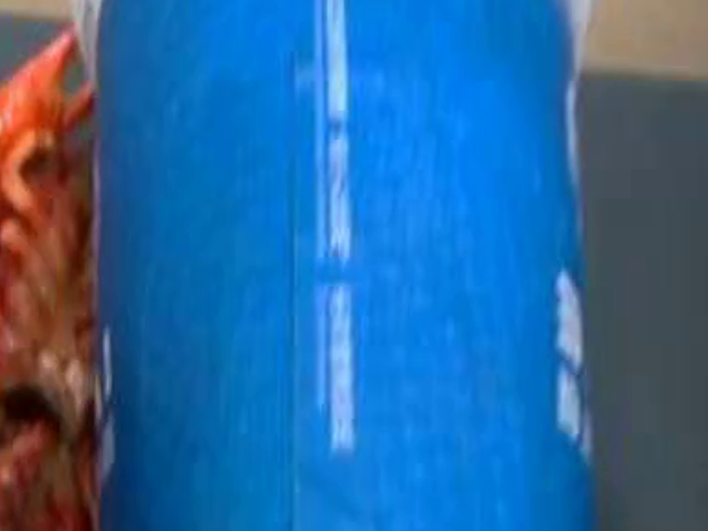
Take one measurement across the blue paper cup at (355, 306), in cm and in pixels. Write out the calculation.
True size ≈ 6.3 cm
Endpoints: (98, 309), (584, 304)
Size in the image = sqrt((584 - 98)^2 + (309 - 304)^2) = 486 px
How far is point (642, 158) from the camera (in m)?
0.213
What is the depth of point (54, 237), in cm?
15.7
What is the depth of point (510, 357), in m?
0.099
